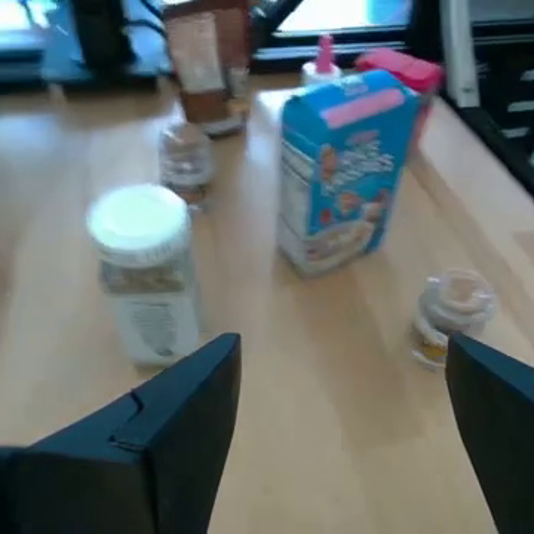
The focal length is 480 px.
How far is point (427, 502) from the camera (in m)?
0.248
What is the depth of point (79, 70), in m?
0.484
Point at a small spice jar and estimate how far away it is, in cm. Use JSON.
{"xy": [140, 217], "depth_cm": 22.1}
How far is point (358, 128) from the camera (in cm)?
27.1
